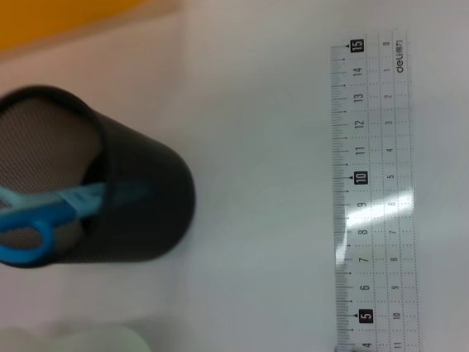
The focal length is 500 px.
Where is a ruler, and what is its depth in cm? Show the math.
Position in the image: (377, 294)
Edge pixels: (334, 216), (413, 212)
Size in the image = sqrt((413 - 334)^2 + (216 - 212)^2) = 79 px
Actual size ≈ 4.3 cm
Depth = focal length * actual size / size in the image = 500 * 4.3 / 79 = 27.2 cm
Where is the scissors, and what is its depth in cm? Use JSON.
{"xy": [41, 211], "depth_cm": 24.2}
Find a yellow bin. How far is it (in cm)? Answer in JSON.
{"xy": [28, 21], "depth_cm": 32.3}
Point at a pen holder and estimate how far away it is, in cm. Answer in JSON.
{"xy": [61, 145], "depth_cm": 28.4}
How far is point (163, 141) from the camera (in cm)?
32.5
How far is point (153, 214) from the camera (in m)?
0.263
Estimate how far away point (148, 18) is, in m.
0.335
